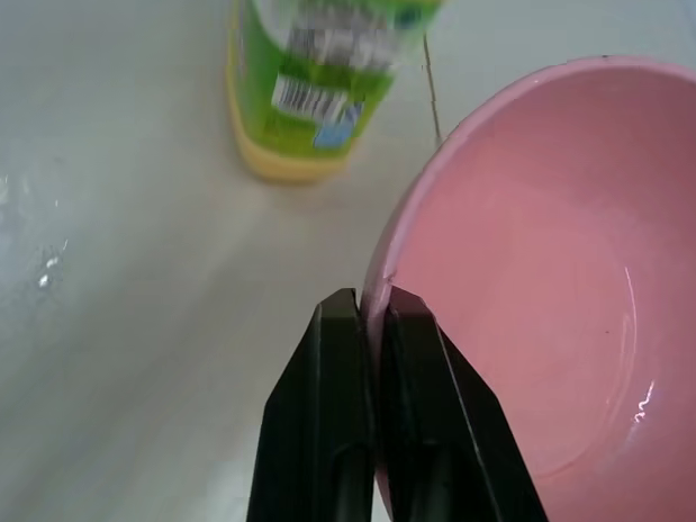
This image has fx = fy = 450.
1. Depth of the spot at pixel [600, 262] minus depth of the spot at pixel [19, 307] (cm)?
-3.0
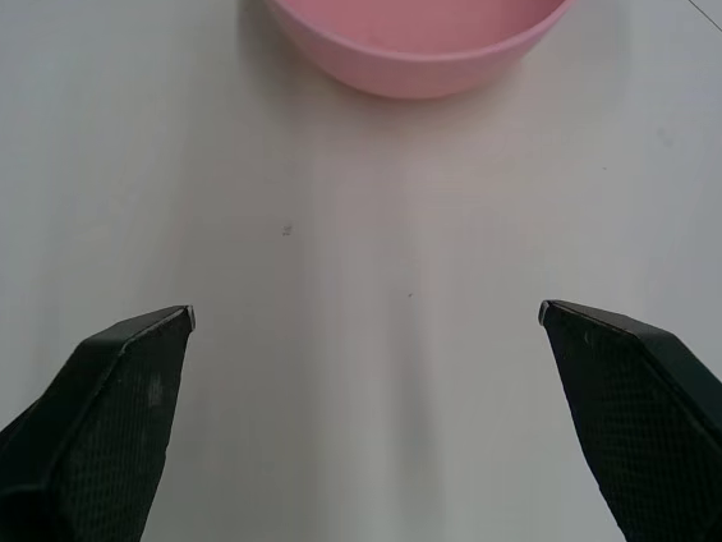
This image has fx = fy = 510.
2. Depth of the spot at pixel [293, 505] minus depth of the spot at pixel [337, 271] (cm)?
-2.9
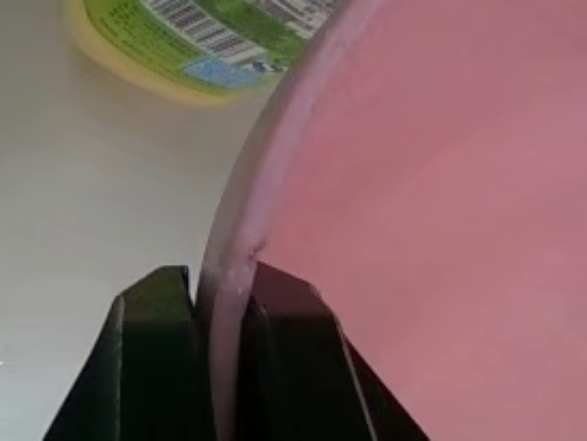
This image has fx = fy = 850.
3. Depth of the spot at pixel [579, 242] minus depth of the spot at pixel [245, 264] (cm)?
7.1
